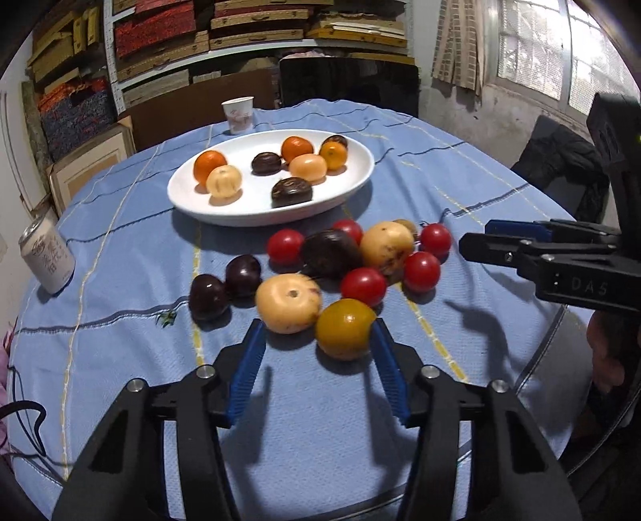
**Question:** If you use the paper cup as a reference, is the orange-yellow fruit at column 345, row 329 on the left or the right in the photo?
**Answer:** Right

**Question:** right or left: where does the paper cup have to go to get to the white plate at column 353, row 188?
**Answer:** Right

**Question:** Is the pale yellow fruit at column 289, row 303 narrow enough for the robot's fingers, which open to 0.097m?
**Answer:** Yes

**Question:** To reach the white plate at column 353, row 188, which vertical direction in the picture must the pale yellow fruit at column 289, row 303 travel?
**Answer:** Up

**Question:** If the robot picked up the paper cup and carried it to the white plate at column 353, row 188, would that object end up farther from the camera or closer to it than where it started?
**Answer:** Closer

**Question:** Which is true of the orange-yellow fruit at column 345, row 329 compared with the paper cup: it is farther from the camera, or it is closer to the camera?
**Answer:** Closer

**Question:** From what you can see on screen, is the paper cup up or down from the orange-yellow fruit at column 345, row 329?
**Answer:** Up

**Question:** Is the paper cup closer to the camera than the pale yellow fruit at column 289, row 303? Answer closer if so, farther if not.
**Answer:** Farther

